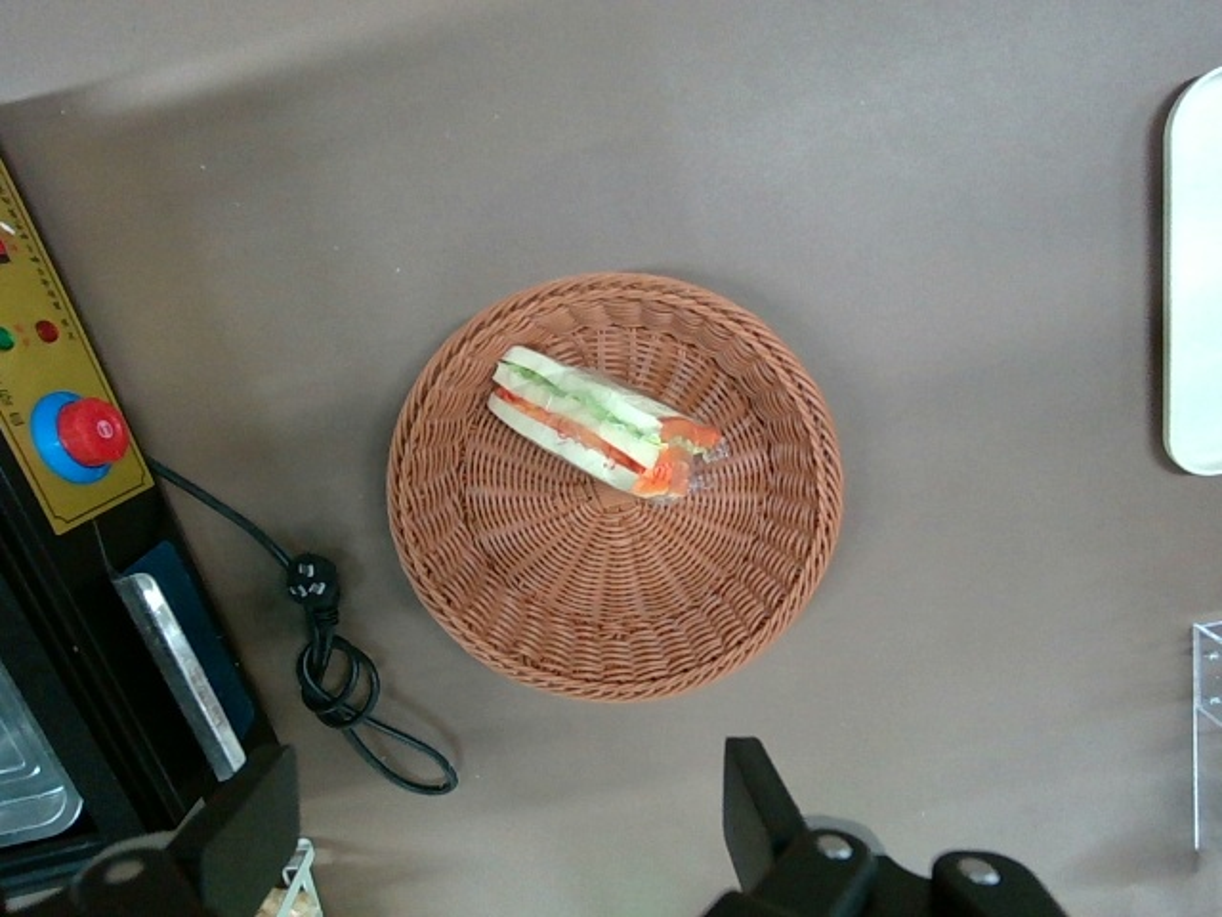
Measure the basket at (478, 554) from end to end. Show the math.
Actual size ≈ 29.4 cm
Edge pixels: (388, 487), (842, 487)
Size in pixels = 842 - 388 = 454 px
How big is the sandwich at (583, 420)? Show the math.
Actual size ≈ 13.8 cm
Edge pixels: (492, 378), (689, 470)
Size in pixels = √((689 - 492)² + (470 - 378)²) = 217 px
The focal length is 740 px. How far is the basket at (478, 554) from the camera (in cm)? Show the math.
Distance from the camera = focal length · actual size / size in pixels = 740 · 29.4 / 454 = 47.9 cm
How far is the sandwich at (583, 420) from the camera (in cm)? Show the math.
Distance from the camera = focal length · actual size / size in pixels = 740 · 13.8 / 217 = 47.1 cm
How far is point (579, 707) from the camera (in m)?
0.571
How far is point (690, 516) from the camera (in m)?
0.517
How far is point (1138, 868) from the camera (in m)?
0.615
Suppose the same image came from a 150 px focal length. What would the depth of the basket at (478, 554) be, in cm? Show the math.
Distance from the camera = focal length · actual size / size in pixels = 150 · 29.4 / 454 = 9.7 cm
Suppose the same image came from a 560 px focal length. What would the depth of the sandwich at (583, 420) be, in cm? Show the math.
Distance from the camera = focal length · actual size / size in pixels = 560 · 13.8 / 217 = 35.6 cm
